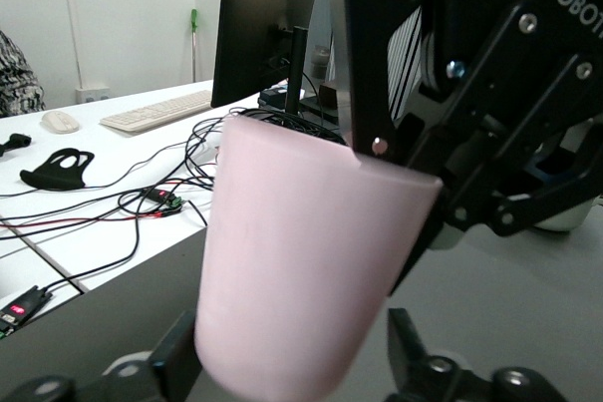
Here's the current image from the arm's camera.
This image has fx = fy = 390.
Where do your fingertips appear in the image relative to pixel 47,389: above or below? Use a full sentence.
The fingertips appear above pixel 47,389 in the image.

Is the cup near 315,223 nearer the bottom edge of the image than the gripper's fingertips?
No.

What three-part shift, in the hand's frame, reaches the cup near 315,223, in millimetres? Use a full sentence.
Expressed in the hand's own frame, the displacement to the cup near 315,223 is 9 millimeters right, 61 millimeters up and 64 millimeters back.

